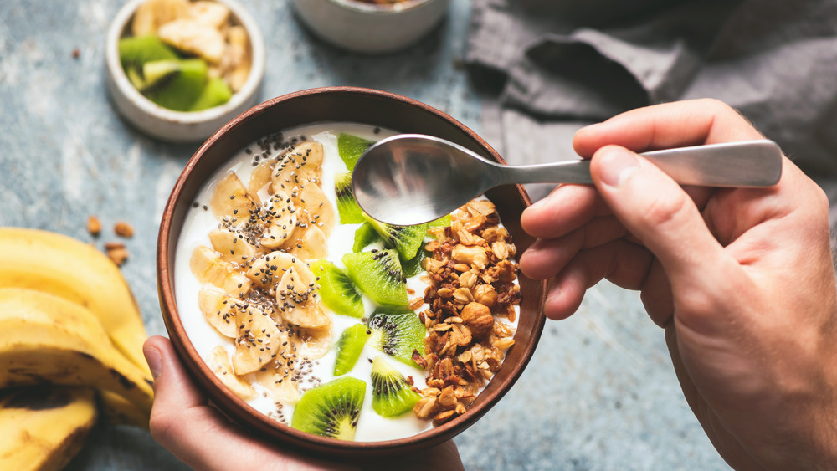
[request] Measure the metal spoon at (469, 174) for me, longest side. (Unit: centimetres) Roughly is fine. Reply in plain English.
[reply] Roughly 15 centimetres.
[request] Do you know how wide the kiwi slice at (331, 409) is (centimetres)? Roughly is fine. Reply in plain English.
[reply] It's about 3 centimetres across.
[request] The bowl of granola at (341, 281) — how wide is it in reality (centimetres)? Roughly is fine. Reply in plain English.
[reply] 14 centimetres wide.
[request] Give me the range from the camera to the bowl of granola at (341, 281). (Unit: centimetres) Roughly is fine. Reply in plain English.
[reply] Close to 34 centimetres.
[request] Next, the distance between the metal spoon at (469, 174) and the kiwi slice at (331, 409). (Unit: centimetres) Roughly is fine. Reply in plain English.
[reply] Straight line: 10 centimetres.
